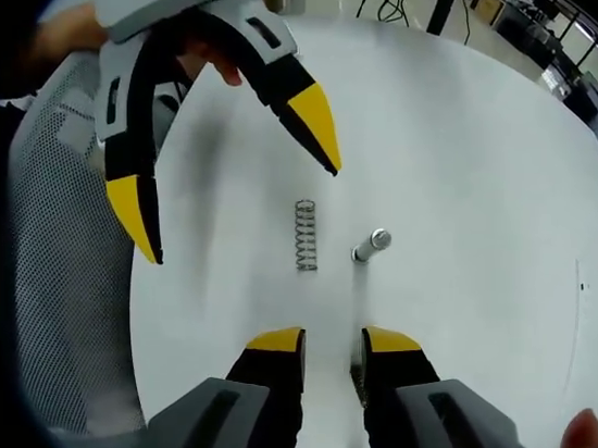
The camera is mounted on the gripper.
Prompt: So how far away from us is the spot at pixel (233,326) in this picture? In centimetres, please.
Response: 15.9 cm

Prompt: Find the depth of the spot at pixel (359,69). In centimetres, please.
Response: 23.8 cm

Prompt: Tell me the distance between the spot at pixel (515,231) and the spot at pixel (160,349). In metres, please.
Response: 0.368 m

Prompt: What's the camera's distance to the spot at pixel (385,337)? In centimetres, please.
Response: 8.6 cm

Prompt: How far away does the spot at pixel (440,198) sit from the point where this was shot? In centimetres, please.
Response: 17.9 cm

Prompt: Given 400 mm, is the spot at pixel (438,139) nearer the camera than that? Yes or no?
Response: yes

